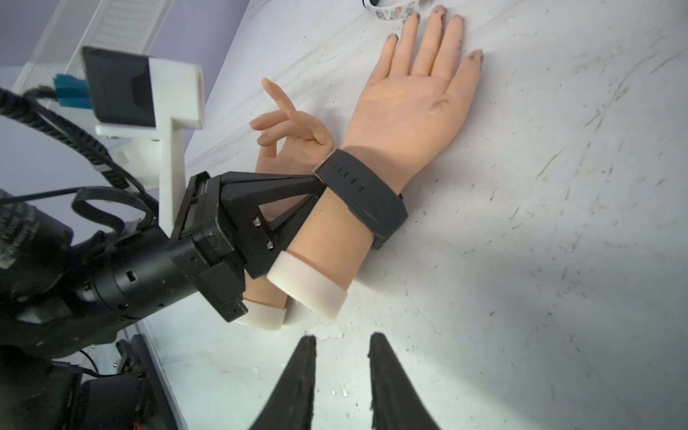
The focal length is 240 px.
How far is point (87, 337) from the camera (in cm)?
15.9
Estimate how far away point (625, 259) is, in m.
0.115
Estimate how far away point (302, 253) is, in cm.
14.2
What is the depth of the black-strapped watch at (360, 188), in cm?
14.9
